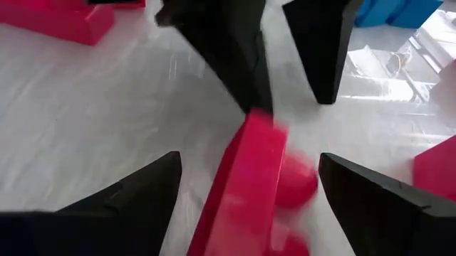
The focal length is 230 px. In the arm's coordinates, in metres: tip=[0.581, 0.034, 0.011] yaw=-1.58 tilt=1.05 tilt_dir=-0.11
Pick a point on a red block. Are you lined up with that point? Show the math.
Red block: at (245, 192)
Going straight down, the gripper lands at: (250, 167)
Offset right in the image ≈ -0.009 m
Offset up in the image ≈ -0.022 m
Image right, in the arm's axes = (cos(yaw), sin(yaw)) = (cos(-1.58), sin(-1.58)) = (-0.009, -1.000)
Image up, in the arm's axes = (-sin(yaw), cos(yaw)) = (1.000, -0.009)
Move = offset right · image right + offset up · image up = -0.009 · (-0.009, -1.000) + (-0.022) · (1.000, -0.009) = (-0.022, 0.009) m
Goal = tip + move = (0.581, 0.034) + (-0.022, 0.009) = (0.559, 0.043) m
Length of the move = √((-0.022)² + 0.009²) = 0.024 m
Lined up (within 0.02 m)? 0.024 ≥ 0.02, so no
